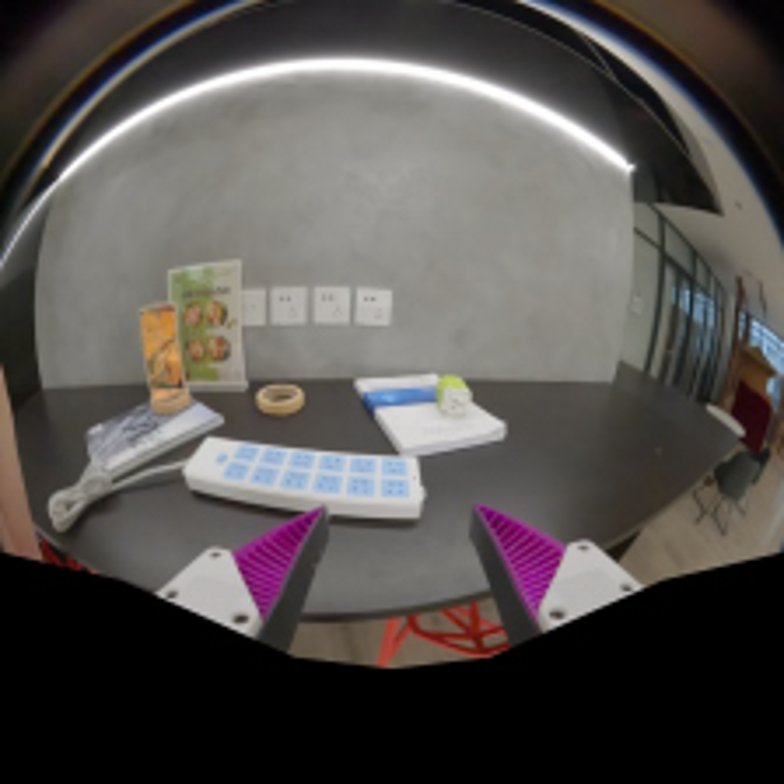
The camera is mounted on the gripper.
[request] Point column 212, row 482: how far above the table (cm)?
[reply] 3.0 cm
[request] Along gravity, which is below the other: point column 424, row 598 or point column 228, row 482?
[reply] point column 424, row 598
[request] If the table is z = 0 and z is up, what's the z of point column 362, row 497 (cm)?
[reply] 3.2 cm
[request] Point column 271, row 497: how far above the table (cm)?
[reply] 2.2 cm
